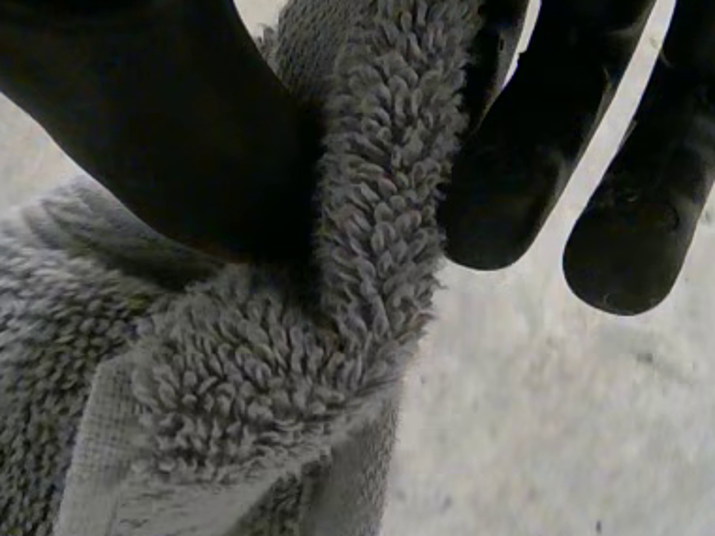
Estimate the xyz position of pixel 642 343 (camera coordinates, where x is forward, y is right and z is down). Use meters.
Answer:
(0.511, 0.200, 0.053)

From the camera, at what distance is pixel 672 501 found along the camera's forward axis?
18.48 inches

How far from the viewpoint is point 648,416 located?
49.1 cm

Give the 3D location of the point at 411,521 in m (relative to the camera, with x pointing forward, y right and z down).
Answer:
(0.488, 0.036, 0.171)

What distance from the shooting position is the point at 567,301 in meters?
0.531

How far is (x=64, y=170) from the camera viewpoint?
0.627 metres

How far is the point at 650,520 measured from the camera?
0.467 m

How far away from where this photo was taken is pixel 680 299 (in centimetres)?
51.9

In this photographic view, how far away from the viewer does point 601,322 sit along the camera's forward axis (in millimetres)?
521

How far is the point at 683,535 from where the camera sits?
461 mm

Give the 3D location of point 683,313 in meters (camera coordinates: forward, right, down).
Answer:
(0.514, 0.231, 0.032)

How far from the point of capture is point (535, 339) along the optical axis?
0.522 meters
